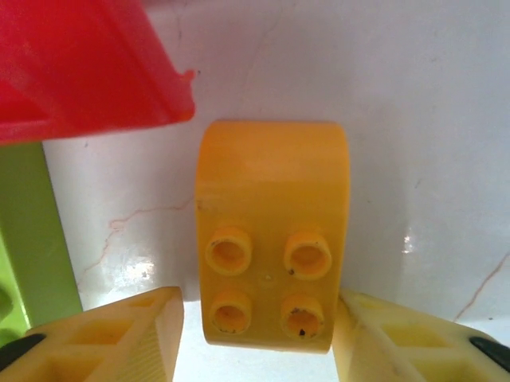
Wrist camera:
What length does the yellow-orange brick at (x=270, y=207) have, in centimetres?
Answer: It comes to about 5.6 centimetres.
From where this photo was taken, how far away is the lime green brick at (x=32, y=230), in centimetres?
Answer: Somewhere near 8.3 centimetres.
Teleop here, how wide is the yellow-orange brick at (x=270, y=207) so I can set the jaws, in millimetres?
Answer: About 32 millimetres.
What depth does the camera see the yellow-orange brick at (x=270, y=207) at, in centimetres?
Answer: Looks like 6.6 centimetres.
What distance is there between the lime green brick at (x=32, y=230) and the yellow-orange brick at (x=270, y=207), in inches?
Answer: Roughly 2.6 inches in a straight line.
